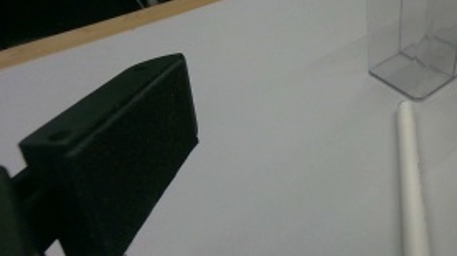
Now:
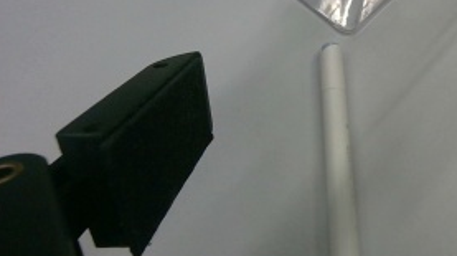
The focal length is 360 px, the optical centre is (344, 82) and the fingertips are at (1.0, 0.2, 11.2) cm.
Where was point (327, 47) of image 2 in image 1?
[402, 103]
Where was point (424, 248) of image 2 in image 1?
out of view
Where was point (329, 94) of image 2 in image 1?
[403, 130]
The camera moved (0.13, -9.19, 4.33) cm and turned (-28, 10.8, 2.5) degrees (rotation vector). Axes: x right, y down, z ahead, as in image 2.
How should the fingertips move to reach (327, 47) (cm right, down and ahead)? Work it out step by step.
In image 1: (402, 103)
Lens distortion: small
With the camera's turn undone = (402, 103) rotated by (28, -10.8, -2.5) degrees = (331, -84)
Disparity in y = -84 - 47 = -131 px
Pixels from centre = -84 - 82 = -166 px
Depth = (focal length * move down - pixels from centre * move ahead) / disparity = (360 * (-9.19) - (-166) * 4.33) / (-131) = (-3308.4 - (-718.78)) / (-131) = -2589.62 / (-131) = 19.8 cm
Right of the camera = (x - centre x) * depth / focal length = (327 - 344) * 19.8 / 360 = -0.9 cm
Down from the camera = (y - centre y) * depth / focal length = (47 - 82) * 19.8 / 360 = -1.9 cm
Offset = (right, down, depth) - fingertips = (-0.9, -1.9, 19.8) - (1.0, 0.2, 11.2) = (-1.9, -2.1, 8.6) cm
Between the fingers? no
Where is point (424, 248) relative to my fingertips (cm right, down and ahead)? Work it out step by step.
In image 1: out of view, so can't triangulate
Depth: about 16.7 cm
Right of the camera = (x - centre x) * depth / focal length = (424 - 344) * 16.7 / 360 = 3.7 cm
Down from the camera = (y - centre y) * depth / focal length = (248 - 82) * 16.7 / 360 = 7.7 cm
Offset = (right, down, depth) - fingertips = (3.7, 7.7, 16.7) - (1.0, 0.2, 11.2) = (2.7, 7.5, 5.5) cm
Between the fingers? no
